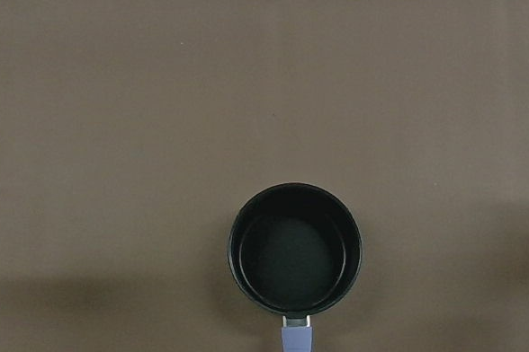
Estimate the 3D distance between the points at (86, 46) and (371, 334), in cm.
59.4
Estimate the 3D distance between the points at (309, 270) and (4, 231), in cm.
43.3
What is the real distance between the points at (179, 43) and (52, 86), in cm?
19.6
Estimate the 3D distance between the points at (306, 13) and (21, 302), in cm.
59.0
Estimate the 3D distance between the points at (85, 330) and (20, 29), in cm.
46.1
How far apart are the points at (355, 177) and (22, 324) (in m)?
0.514
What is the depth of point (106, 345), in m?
0.856
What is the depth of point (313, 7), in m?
0.929
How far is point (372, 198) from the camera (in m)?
0.888
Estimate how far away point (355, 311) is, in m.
0.866
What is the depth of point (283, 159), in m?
0.894
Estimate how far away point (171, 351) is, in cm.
85.7
